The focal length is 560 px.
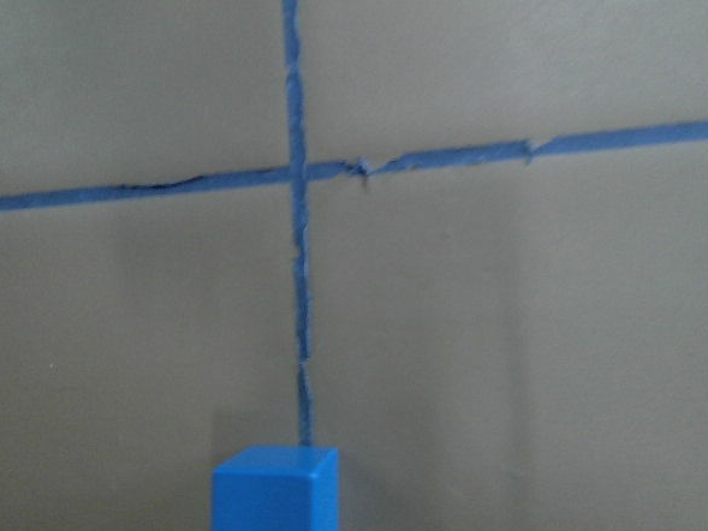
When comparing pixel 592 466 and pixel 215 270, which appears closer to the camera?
pixel 592 466

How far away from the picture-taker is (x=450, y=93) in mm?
303

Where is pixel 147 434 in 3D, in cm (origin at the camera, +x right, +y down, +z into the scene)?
(-11.8, 9.6, 31.6)

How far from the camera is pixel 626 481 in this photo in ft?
0.904

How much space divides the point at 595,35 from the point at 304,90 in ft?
0.523

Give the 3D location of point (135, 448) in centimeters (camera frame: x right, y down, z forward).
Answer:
(-12.5, 10.4, 31.7)

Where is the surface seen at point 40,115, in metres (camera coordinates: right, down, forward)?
(-0.195, -0.093, 0.342)

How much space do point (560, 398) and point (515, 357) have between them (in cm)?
3.0

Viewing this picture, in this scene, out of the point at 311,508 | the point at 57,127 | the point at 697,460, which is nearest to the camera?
the point at 311,508

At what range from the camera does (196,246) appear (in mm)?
320

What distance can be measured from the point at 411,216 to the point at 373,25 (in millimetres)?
112

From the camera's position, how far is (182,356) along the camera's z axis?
31.6 cm

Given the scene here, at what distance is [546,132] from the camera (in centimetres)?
29.4

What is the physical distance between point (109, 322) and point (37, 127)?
13.2 centimetres

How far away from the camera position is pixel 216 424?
31.0cm

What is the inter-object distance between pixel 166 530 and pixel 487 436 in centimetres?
18.4

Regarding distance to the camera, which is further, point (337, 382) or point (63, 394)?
point (63, 394)

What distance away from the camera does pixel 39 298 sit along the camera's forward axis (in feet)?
1.094

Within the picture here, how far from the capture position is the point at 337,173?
31.0 centimetres

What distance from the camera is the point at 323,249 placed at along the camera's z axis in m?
0.308

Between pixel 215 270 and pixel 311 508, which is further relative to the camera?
pixel 215 270

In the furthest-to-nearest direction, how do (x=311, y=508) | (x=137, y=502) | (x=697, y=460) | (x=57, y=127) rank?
1. (x=57, y=127)
2. (x=137, y=502)
3. (x=697, y=460)
4. (x=311, y=508)

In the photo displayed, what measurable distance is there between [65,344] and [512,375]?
25.6cm
